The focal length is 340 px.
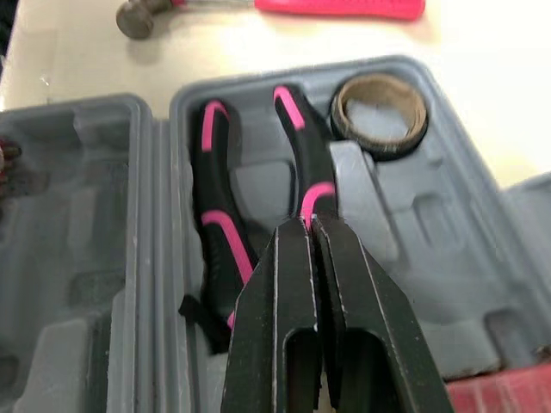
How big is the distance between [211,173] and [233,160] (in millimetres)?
13

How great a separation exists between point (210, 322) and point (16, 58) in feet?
0.653

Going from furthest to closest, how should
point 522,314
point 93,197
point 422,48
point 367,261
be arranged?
point 422,48
point 93,197
point 522,314
point 367,261

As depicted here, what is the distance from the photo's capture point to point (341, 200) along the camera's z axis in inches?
4.77

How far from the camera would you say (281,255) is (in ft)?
0.228

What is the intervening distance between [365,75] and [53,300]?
0.151 metres

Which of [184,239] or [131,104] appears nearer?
[184,239]

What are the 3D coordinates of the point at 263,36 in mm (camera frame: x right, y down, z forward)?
(-7, -94, 182)

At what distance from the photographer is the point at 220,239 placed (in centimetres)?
11.5

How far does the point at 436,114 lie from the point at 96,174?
0.461ft

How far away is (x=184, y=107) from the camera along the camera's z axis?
140mm

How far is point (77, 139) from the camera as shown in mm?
145

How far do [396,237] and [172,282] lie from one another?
7.6 centimetres

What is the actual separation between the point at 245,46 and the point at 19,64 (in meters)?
0.130

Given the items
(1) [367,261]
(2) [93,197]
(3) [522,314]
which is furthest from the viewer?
(2) [93,197]

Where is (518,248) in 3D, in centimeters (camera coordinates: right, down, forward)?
(7.7, 1.2, 10.6)

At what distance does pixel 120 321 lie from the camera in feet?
0.345

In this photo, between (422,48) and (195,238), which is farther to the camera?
(422,48)

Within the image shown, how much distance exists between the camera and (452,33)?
17.8cm

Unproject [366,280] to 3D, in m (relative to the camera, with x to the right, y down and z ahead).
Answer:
(0.017, 0.013, 0.064)

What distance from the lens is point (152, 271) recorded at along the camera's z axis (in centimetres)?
10.8

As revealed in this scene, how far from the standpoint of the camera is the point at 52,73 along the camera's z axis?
181 millimetres

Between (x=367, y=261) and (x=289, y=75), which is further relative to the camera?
(x=289, y=75)
